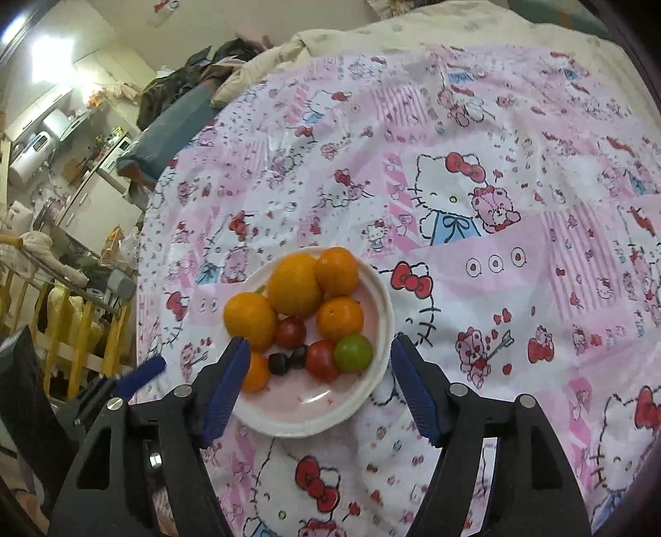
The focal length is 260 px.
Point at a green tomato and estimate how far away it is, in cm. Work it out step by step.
Position in the image: (353, 351)
Edge pixels: (336, 365), (370, 343)
Apparent span = √((370 − 336)² + (365 − 343)²) = 40 px
Physical span ≈ 3.3 cm
Depth = focal length × physical span / apparent span = 260 × 3.3 / 40 = 21.4 cm
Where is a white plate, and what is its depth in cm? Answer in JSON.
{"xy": [313, 430], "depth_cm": 17.7}
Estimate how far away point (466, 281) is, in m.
0.20
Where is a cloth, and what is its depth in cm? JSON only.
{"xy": [495, 206], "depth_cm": 20.5}
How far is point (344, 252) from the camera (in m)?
0.23
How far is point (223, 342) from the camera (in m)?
0.27
